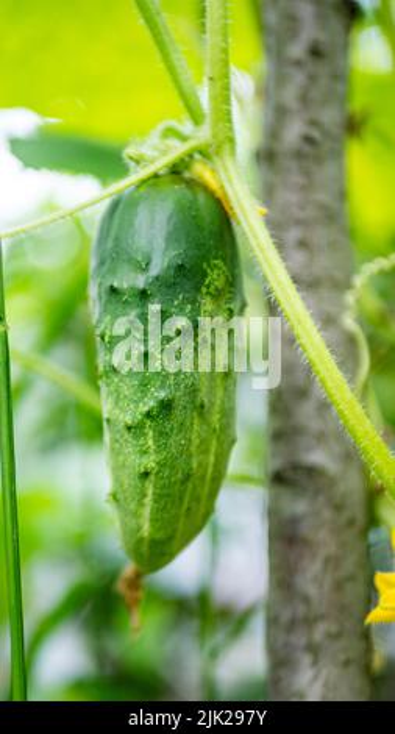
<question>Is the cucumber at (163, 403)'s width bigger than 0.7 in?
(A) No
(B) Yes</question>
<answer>(B) Yes</answer>
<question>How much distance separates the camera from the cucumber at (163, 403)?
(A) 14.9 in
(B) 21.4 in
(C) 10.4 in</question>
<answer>(A) 14.9 in</answer>
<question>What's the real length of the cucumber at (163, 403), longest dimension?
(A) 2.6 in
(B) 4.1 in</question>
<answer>(B) 4.1 in</answer>
